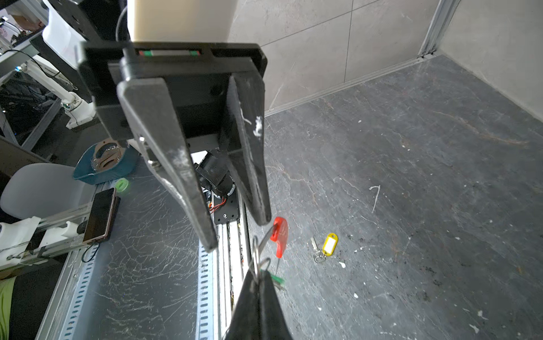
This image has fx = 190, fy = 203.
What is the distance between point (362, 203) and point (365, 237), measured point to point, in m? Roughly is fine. 0.07 m
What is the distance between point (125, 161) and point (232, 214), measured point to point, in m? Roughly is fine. 0.47 m
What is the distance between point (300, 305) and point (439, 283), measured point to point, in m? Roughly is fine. 0.25 m
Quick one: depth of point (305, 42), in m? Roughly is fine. 0.60 m
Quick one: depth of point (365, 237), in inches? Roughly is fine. 16 in
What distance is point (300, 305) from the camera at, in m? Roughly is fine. 0.38 m
